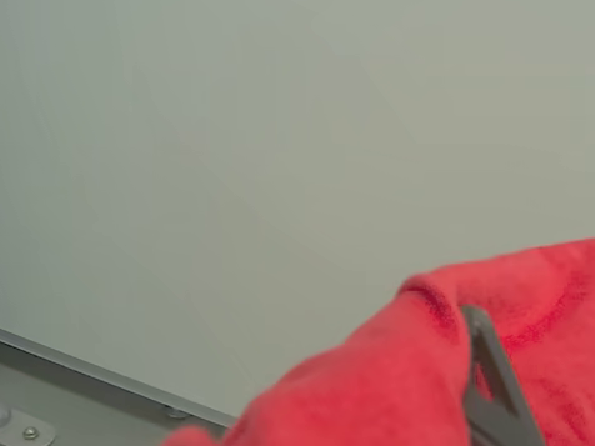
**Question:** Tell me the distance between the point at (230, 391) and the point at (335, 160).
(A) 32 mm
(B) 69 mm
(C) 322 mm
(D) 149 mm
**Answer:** (C) 322 mm

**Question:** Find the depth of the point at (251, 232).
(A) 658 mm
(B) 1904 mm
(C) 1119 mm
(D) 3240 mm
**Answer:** (A) 658 mm

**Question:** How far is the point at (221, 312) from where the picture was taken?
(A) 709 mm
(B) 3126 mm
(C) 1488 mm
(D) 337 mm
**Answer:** (A) 709 mm

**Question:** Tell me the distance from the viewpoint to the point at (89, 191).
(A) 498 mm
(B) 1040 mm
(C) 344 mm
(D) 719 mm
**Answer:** (D) 719 mm

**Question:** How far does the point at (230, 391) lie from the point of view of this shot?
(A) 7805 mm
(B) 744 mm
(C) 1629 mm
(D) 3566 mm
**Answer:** (B) 744 mm

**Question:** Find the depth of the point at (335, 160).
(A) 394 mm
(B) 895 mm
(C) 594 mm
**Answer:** (C) 594 mm

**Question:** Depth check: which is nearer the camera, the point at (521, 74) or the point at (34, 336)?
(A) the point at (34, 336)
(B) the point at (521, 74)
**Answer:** (B) the point at (521, 74)

